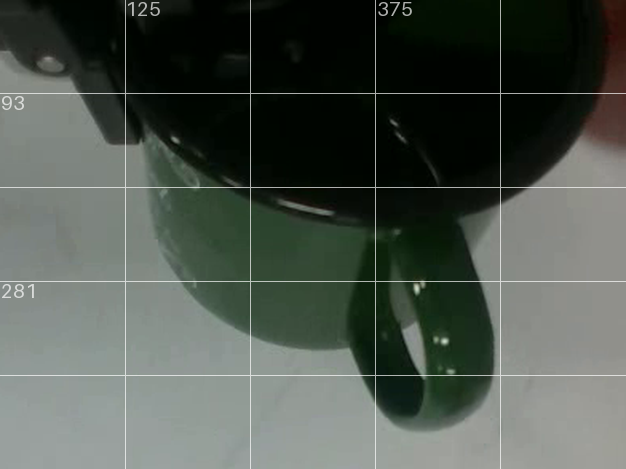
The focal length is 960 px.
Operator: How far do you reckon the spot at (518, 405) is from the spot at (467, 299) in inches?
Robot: 7.1 inches
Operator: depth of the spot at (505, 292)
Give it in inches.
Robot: 12.0 inches
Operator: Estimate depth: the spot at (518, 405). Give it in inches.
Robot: 12.0 inches
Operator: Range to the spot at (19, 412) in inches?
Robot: 11.2 inches
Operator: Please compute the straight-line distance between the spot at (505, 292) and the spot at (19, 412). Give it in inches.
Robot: 6.0 inches
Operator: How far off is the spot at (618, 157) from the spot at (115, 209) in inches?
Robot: 6.3 inches
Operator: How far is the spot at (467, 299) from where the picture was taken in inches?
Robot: 5.3 inches
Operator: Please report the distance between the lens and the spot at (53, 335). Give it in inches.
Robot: 11.3 inches
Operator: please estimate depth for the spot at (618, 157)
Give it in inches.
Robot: 12.3 inches
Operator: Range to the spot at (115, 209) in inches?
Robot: 11.5 inches
